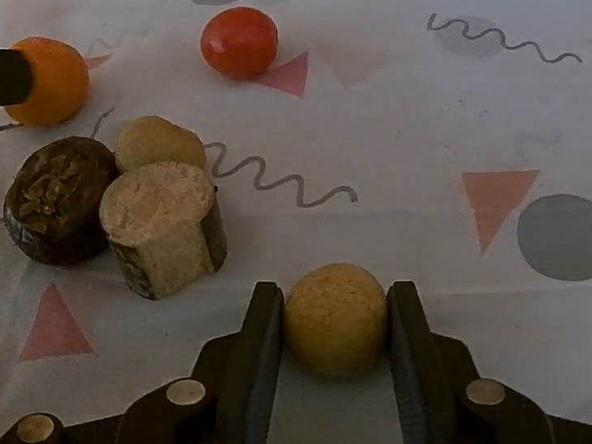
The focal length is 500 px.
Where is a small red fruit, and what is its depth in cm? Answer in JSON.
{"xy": [237, 41], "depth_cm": 18.5}
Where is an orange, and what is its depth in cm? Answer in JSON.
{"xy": [60, 77], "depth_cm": 17.5}
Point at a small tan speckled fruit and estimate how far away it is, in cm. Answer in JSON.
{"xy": [337, 313], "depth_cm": 10.7}
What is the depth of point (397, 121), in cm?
17.2
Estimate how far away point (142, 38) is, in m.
0.224
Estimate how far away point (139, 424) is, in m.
0.068
